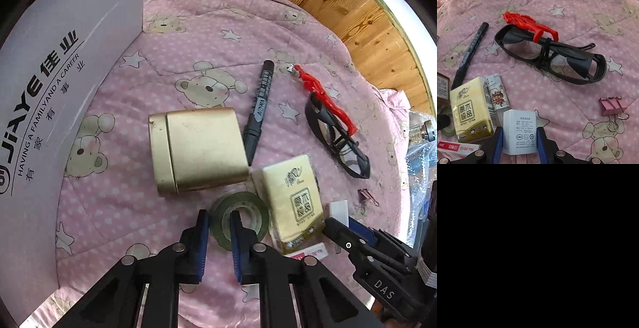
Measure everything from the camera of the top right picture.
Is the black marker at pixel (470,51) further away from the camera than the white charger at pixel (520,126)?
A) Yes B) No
A)
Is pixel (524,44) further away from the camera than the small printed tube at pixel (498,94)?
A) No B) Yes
B)
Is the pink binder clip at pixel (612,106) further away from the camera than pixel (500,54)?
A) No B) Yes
A)
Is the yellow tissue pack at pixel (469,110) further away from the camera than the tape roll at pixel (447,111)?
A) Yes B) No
B)
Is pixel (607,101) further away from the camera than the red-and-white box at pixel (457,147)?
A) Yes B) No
A)
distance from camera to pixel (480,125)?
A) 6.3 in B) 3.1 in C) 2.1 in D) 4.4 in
D)
